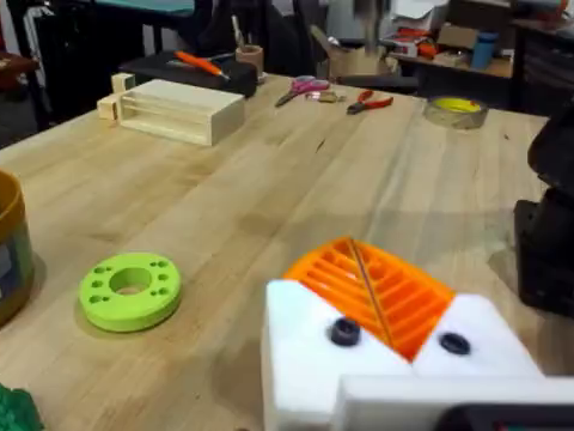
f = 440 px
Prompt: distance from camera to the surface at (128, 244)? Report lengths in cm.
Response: About 45.0 centimetres from the camera.

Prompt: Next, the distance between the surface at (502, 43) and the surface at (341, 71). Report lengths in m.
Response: Straight line: 0.984 metres.

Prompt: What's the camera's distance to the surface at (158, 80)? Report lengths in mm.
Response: 767 millimetres, roughly.

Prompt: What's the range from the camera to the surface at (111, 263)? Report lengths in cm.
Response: 39.3 centimetres or so.

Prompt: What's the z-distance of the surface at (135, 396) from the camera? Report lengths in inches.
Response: Approximately 12.0 inches.

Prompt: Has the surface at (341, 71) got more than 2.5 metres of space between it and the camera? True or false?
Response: False.

